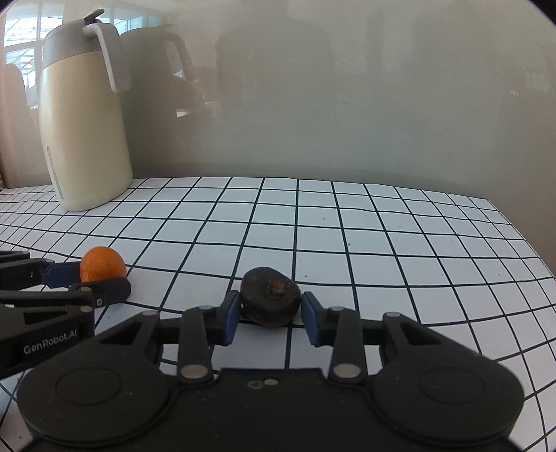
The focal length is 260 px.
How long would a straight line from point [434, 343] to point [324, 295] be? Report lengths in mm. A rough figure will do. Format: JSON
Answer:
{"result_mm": 121}
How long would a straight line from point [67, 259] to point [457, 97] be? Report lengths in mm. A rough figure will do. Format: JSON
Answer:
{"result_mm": 556}
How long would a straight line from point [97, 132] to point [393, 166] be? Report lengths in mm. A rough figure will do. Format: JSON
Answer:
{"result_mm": 425}
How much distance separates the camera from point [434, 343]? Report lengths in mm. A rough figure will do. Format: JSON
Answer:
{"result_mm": 66}
